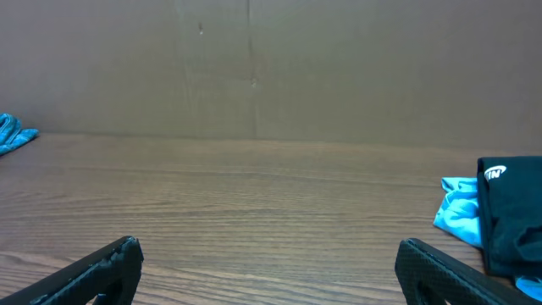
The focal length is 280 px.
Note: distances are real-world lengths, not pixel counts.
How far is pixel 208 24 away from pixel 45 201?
0.43 meters

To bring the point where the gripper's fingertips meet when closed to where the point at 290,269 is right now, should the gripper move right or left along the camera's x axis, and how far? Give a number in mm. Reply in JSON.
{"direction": "right", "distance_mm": 25}

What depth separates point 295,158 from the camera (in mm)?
563

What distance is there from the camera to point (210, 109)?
0.63 meters

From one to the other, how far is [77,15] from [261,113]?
0.44 metres

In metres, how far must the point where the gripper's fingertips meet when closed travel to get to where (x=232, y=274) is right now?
0.24

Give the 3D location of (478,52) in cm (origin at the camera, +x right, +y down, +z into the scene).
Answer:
(38.9, -18.4, 50.5)

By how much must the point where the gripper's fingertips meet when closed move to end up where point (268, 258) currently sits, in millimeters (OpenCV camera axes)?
(1, 94, 233)

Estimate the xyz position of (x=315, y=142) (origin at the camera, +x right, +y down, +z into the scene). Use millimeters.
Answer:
(106, -20, 623)

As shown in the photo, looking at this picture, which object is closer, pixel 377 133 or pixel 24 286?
pixel 24 286

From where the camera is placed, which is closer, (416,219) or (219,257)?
(219,257)

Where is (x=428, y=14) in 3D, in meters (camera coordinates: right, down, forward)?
(0.288, -0.247, 0.491)

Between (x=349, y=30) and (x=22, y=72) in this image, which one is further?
(x=22, y=72)

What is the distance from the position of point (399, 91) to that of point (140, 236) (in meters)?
0.53

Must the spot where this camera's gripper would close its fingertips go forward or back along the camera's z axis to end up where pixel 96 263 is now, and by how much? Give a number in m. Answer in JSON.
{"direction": "back", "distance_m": 0.023}

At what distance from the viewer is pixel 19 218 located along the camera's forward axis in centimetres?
40.7

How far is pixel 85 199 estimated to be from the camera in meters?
0.45

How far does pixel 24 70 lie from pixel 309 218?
759mm

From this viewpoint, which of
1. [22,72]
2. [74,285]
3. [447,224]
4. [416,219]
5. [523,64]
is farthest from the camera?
[22,72]

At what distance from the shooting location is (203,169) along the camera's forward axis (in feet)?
1.75

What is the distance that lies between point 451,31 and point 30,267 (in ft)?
2.41

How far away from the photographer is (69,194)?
461 millimetres

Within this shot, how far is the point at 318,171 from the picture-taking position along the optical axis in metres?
0.51

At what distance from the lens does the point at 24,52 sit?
0.64 metres

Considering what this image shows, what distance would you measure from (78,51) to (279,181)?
0.55 m

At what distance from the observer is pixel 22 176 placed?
521mm

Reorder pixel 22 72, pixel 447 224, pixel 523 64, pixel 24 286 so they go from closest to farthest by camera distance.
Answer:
pixel 24 286 → pixel 447 224 → pixel 523 64 → pixel 22 72
